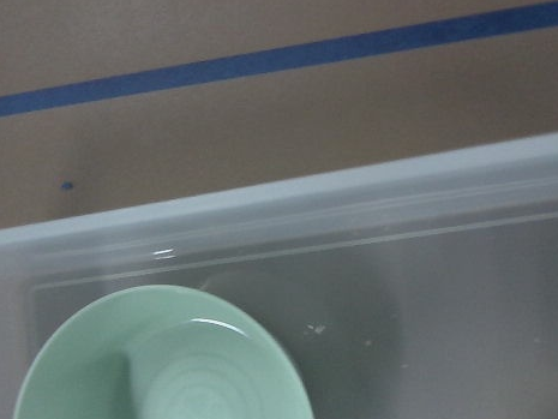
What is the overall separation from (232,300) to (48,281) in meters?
0.091

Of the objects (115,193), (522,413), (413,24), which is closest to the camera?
(522,413)

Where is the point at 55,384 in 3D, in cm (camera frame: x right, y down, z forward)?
(-9.1, 7.1, 22.6)

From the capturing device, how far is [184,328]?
0.242 meters

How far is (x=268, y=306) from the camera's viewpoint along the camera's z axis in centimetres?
24.8

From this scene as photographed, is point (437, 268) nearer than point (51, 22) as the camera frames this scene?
Yes

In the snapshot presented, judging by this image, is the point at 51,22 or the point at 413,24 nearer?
the point at 413,24

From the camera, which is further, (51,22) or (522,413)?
(51,22)

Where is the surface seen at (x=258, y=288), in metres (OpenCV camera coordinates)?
(-0.009, 0.036, 0.249)

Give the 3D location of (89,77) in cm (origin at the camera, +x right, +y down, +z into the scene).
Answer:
(-9.1, -6.4, 27.2)

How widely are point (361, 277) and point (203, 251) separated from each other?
7.3 cm

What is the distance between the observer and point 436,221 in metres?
0.236

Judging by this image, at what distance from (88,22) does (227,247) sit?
13.1cm

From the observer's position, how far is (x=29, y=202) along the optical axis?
0.272 m

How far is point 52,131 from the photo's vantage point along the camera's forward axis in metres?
0.273

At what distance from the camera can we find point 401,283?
236 mm

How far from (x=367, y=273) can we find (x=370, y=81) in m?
0.084

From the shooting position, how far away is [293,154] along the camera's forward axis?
0.251m

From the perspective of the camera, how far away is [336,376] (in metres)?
0.239

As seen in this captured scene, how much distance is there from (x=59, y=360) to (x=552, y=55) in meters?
0.238

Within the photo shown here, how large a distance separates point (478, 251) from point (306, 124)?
0.301ft

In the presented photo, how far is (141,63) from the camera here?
268 millimetres

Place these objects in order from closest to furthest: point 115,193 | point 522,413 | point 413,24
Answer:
point 522,413, point 413,24, point 115,193
